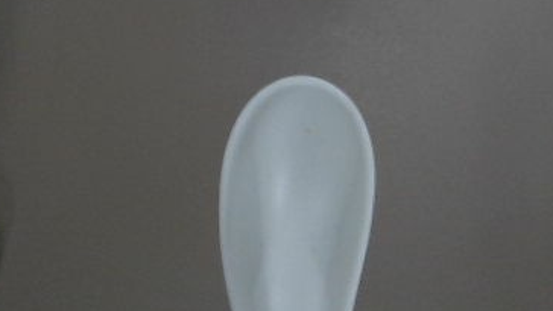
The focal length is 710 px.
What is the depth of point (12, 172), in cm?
32.0
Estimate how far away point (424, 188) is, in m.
0.38
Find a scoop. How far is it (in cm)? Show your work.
Position in the image: (300, 172)
Edge pixels: (221, 247), (364, 255)
Apparent size = √((364 − 221)² + (255 − 247)²) = 143 px
Physical size ≈ 3.7 cm
Distance from the camera = focal length × physical size ÷ apparent size = 710 × 3.7 ÷ 143 = 18.4 cm
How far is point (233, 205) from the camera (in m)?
0.18
